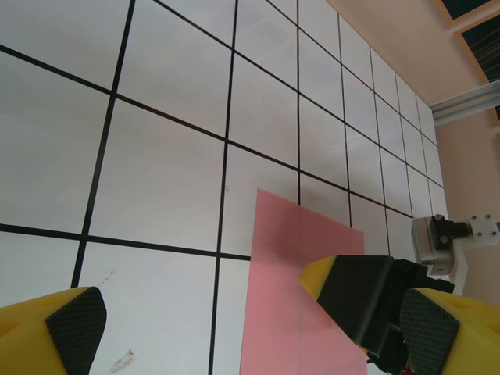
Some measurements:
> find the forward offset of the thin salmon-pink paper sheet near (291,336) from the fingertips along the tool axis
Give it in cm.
About 12.2 centimeters along the axis.
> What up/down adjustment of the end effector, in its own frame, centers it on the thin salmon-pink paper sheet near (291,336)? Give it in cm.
It's 17.2 centimeters down in the gripper's frame.
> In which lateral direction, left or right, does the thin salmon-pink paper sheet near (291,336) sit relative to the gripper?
Right.
